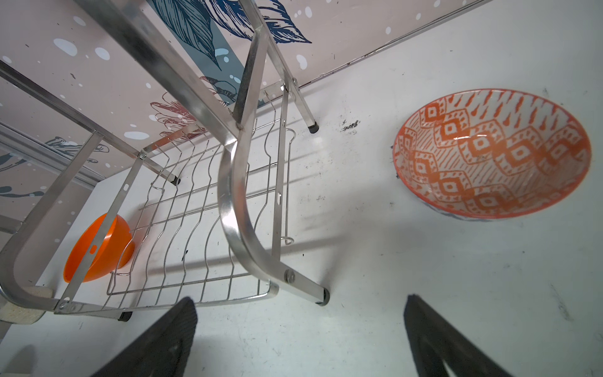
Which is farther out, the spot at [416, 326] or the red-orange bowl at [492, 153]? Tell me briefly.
Farther: the red-orange bowl at [492, 153]
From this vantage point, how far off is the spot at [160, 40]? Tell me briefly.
Maybe 9.5 cm.
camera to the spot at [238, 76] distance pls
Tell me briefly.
45.0 cm or so.
